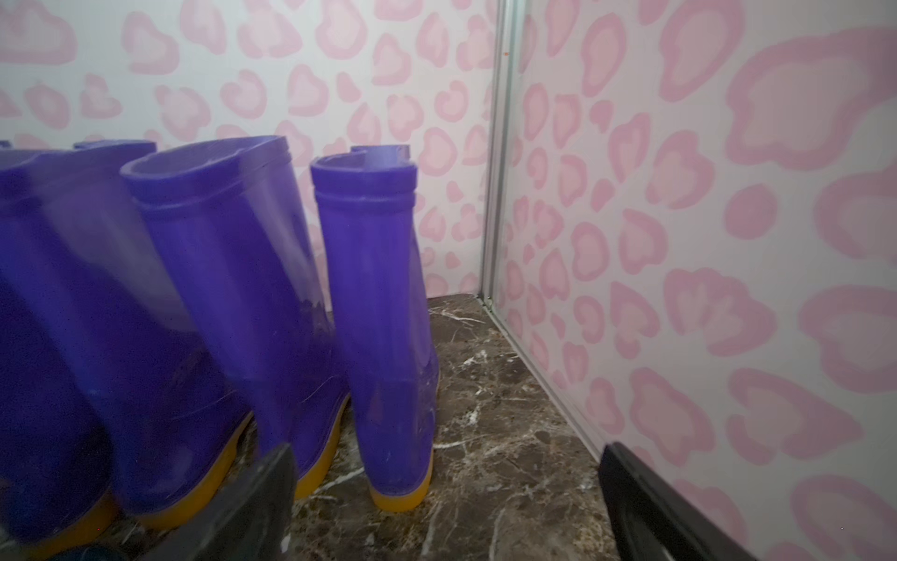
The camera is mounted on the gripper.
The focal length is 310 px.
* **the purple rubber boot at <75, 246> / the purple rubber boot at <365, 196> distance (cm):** 16
